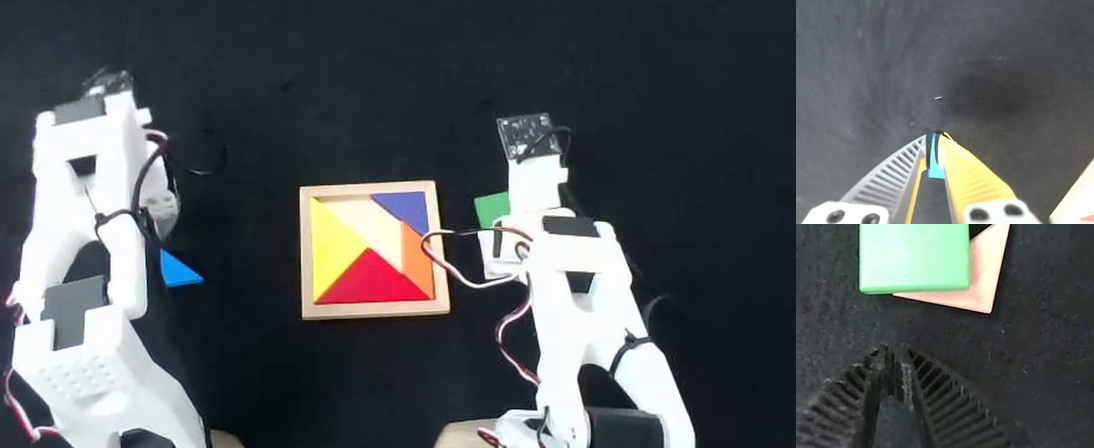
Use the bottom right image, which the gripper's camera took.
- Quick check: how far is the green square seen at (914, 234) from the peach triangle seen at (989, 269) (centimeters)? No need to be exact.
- Roughly 3cm.
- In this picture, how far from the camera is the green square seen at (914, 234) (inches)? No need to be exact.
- It's about 4in away.
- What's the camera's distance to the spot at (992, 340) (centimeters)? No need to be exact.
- I'd say 14cm.
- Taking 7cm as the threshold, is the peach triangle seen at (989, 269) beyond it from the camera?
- Yes
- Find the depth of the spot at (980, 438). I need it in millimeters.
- Depth: 92mm.
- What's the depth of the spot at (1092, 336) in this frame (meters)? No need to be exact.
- Roughly 0.14m.
